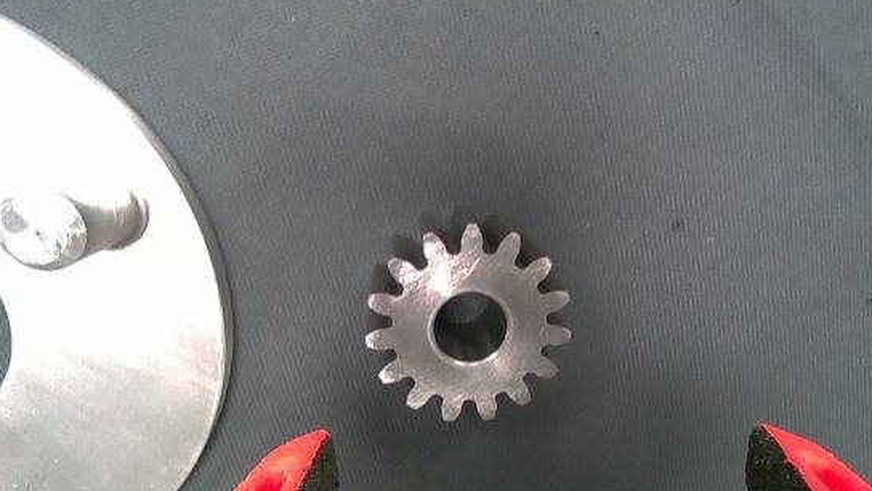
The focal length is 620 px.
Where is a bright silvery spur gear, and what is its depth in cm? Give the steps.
Pixel: (502, 331)
Endpoints: (463, 233), (470, 400)
Span in the image = √((470 - 463)² + (400 - 233)²) = 167 px
True span ≈ 3.6 cm
Depth = focal length · true span / span in the image = 620 · 3.6 / 167 = 13.4 cm
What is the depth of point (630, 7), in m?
0.13
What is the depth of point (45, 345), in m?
0.13
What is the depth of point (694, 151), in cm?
14.4
